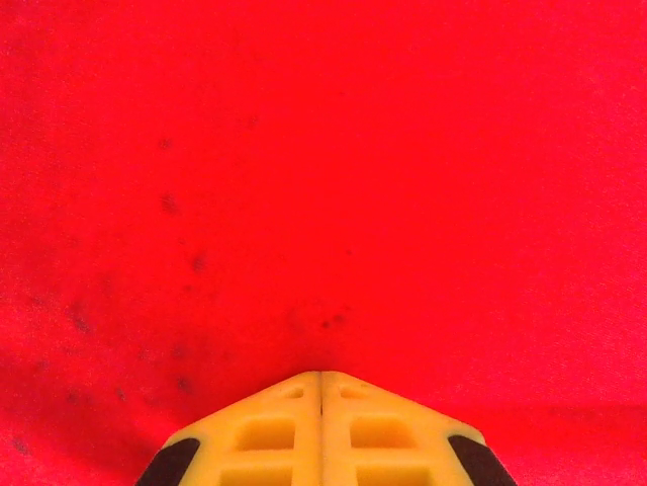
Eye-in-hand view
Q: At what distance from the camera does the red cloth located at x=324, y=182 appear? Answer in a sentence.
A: The camera is 8.0 centimetres from the red cloth located at x=324, y=182.
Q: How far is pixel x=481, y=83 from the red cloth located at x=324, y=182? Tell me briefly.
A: 3.5 centimetres
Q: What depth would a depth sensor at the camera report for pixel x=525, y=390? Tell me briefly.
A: Around 9.3 centimetres.
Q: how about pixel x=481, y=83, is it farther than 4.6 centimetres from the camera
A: Yes.
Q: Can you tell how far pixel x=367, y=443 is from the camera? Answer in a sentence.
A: Its depth is about 7.2 centimetres.
